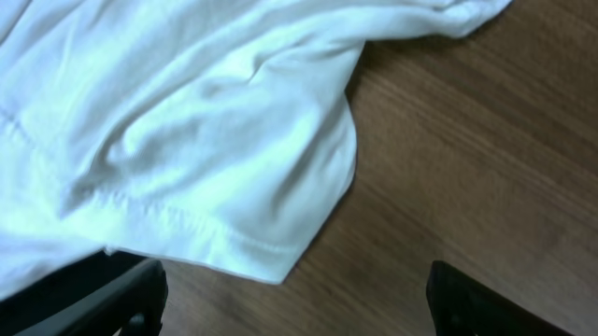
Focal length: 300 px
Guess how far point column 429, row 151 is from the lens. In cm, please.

15.4 cm

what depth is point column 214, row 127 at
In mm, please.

121 mm

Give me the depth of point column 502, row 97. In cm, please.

15.7 cm

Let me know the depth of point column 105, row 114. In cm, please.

12.1 cm

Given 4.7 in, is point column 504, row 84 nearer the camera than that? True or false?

false

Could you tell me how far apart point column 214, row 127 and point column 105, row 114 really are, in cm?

4.4 cm

